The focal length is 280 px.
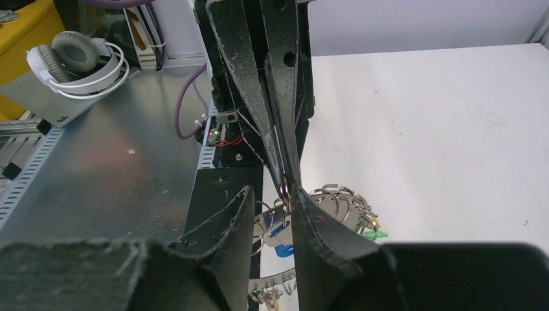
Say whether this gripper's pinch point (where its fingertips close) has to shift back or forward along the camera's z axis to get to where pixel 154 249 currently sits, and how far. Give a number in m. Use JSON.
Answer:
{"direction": "back", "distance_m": 0.115}

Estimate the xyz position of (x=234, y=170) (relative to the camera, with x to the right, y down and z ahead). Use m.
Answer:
(-0.076, 0.023, 0.525)

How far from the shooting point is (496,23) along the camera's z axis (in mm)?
731

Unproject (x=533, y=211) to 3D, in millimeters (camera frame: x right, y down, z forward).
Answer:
(403, 83, 431)

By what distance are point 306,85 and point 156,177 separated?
1.372ft

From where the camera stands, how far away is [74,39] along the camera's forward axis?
688 mm

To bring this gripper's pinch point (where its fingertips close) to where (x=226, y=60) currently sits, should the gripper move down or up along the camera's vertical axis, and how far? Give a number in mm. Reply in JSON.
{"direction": "up", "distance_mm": 75}

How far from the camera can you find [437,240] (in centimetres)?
41.4

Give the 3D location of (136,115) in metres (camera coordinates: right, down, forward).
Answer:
(-0.321, -0.100, 0.646)

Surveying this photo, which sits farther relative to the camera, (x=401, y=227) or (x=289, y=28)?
(x=401, y=227)

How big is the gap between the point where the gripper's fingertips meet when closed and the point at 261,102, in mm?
54

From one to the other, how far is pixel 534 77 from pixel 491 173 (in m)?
0.34

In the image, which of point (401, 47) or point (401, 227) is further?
point (401, 47)

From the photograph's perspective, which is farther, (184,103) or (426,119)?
(184,103)

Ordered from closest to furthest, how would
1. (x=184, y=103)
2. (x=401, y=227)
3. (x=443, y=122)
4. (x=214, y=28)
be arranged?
(x=214, y=28), (x=401, y=227), (x=443, y=122), (x=184, y=103)

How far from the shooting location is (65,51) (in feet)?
2.32

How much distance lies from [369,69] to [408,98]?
13.5cm

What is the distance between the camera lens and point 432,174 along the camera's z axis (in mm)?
487

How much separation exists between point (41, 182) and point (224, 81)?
1.821 ft

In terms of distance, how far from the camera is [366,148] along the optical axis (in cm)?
53.3

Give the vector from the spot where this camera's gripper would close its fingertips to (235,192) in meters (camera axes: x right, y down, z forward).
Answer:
(-0.069, 0.043, 0.344)

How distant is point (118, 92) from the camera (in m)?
0.70

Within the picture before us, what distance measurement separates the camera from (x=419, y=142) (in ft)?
1.76

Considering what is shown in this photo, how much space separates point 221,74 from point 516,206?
1.656 ft

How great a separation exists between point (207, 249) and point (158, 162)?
52.7 cm

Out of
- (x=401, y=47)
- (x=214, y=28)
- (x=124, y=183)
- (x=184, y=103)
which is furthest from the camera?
(x=401, y=47)

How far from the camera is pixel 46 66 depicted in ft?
2.10
